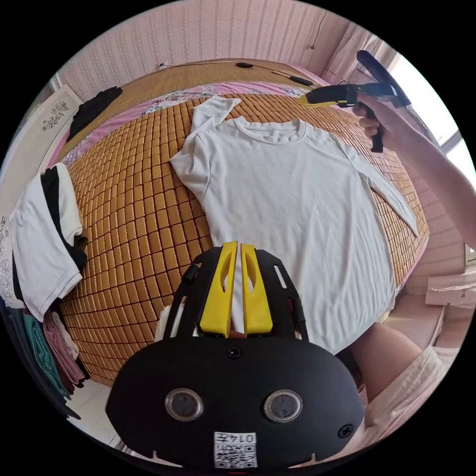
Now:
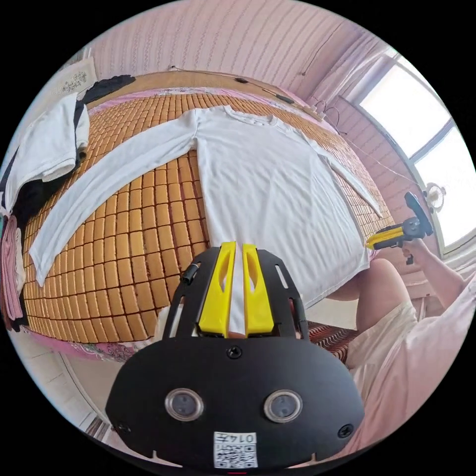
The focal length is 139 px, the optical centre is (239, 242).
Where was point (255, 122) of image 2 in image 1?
[279, 137]
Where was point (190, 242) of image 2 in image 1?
hidden
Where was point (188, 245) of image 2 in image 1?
hidden
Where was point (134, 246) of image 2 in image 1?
hidden
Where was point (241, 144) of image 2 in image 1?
[264, 195]
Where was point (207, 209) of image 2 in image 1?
[233, 317]
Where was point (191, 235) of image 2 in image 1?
hidden
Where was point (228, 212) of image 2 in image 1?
hidden
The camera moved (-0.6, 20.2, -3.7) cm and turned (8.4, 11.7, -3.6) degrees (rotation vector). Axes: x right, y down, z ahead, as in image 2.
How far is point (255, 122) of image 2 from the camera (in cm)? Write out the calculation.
Same point in image 1: (279, 137)
Lens distortion: too large to triangulate
Depth ≈ 37.3 cm
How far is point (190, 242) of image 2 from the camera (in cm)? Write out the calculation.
Same point in image 1: hidden, so can't triangulate
Depth ≈ 20.1 cm
